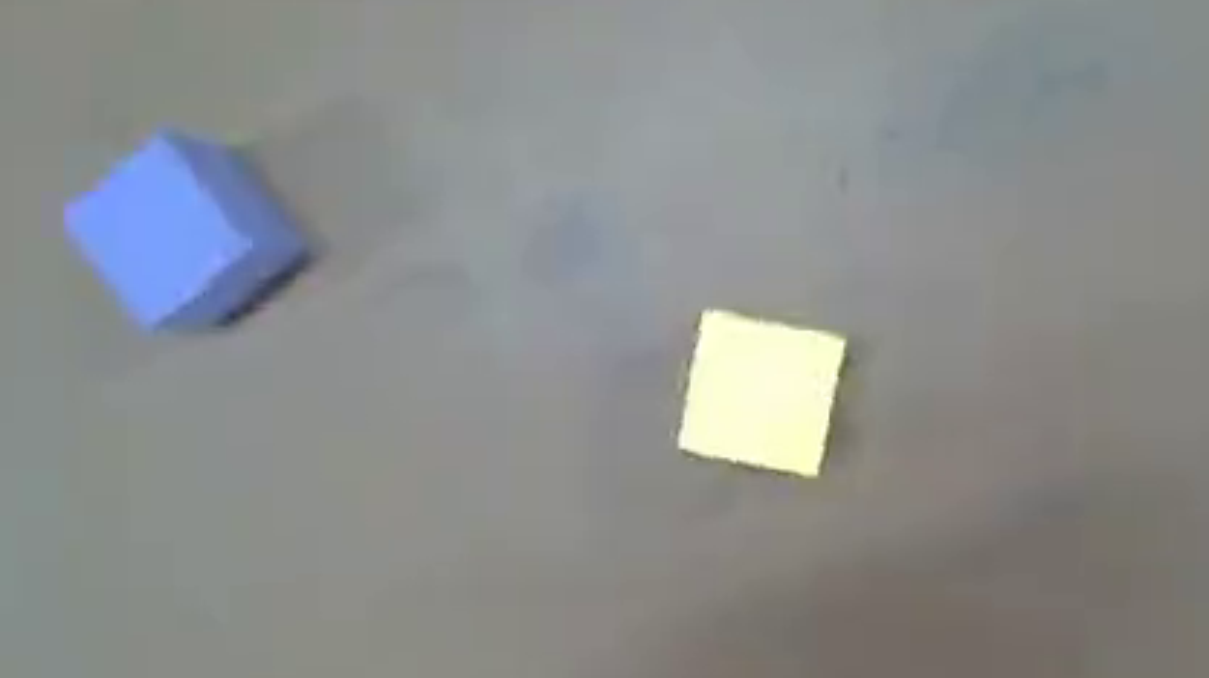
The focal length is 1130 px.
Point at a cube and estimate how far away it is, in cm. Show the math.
Location: (184, 230)
Edges: (128, 160), (243, 309)
Apparent size = √((243 − 128)² + (309 − 160)²) = 188 px
True size ≈ 7.6 cm
Distance = focal length × true size / apparent size = 1130 × 7.6 / 188 = 45.7 cm
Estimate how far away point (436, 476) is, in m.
0.543
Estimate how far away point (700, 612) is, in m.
0.552
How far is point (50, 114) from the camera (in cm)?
51.7
